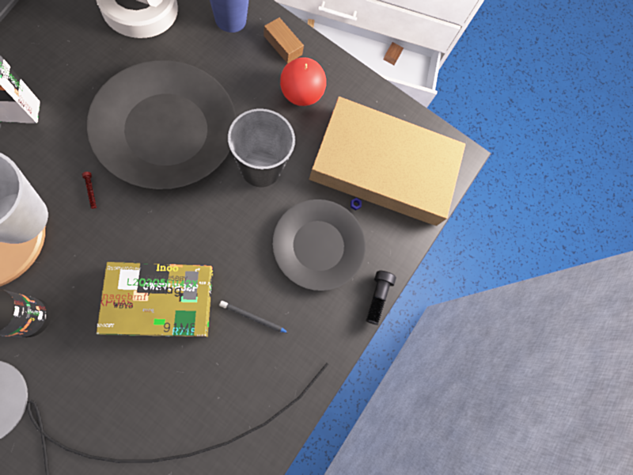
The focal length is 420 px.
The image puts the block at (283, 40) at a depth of 70.9 cm.
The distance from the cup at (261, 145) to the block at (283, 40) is 19.5 cm.
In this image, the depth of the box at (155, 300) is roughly 56.8 cm.
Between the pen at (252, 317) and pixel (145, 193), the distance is 24.5 cm.
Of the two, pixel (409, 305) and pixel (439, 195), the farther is pixel (409, 305).
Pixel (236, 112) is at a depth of 68.9 cm.
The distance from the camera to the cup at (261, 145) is 65.9 cm.
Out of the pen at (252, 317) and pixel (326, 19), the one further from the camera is pixel (326, 19).
